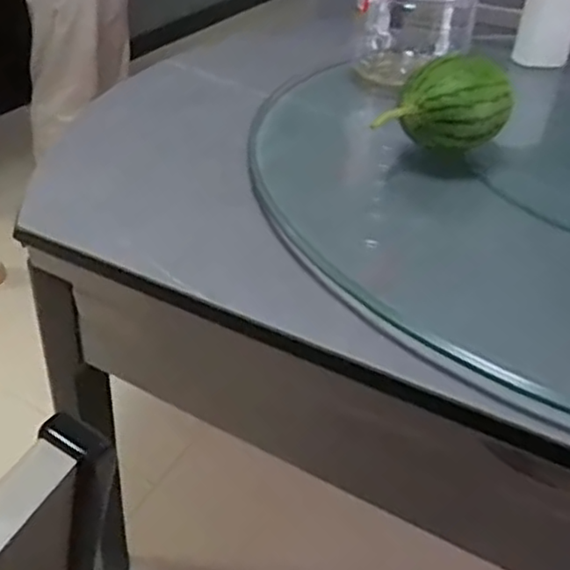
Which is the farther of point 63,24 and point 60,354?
point 63,24

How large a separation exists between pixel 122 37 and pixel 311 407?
137.4 cm

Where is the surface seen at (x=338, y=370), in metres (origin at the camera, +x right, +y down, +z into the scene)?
(0.041, 0.067, 0.572)

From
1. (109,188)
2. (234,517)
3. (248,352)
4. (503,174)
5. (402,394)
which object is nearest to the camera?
(402,394)

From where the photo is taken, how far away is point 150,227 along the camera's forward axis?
0.67 m

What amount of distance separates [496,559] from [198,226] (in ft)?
1.29

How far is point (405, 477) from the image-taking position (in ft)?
2.09

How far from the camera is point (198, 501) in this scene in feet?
3.78

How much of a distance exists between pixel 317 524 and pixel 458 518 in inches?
20.93

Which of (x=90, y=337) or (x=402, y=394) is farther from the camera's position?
(x=90, y=337)

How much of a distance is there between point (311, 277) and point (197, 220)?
0.433ft

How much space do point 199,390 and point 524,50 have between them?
29.31 inches

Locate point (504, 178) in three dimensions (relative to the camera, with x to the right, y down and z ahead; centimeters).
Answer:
(23.0, -11.6, 75.5)

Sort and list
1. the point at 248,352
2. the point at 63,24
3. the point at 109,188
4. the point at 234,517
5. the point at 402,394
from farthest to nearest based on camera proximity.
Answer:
1. the point at 63,24
2. the point at 234,517
3. the point at 109,188
4. the point at 248,352
5. the point at 402,394

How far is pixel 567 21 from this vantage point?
1053mm

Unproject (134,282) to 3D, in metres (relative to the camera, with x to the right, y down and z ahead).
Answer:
(-0.142, -0.003, 0.628)

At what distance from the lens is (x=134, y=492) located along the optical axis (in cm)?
115.8

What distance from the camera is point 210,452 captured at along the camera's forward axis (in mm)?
1134

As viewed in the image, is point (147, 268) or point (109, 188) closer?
point (147, 268)

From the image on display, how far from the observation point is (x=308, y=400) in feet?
2.05

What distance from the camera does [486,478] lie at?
59.0cm

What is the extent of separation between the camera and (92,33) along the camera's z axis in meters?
1.44

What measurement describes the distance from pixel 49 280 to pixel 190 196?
0.615 ft
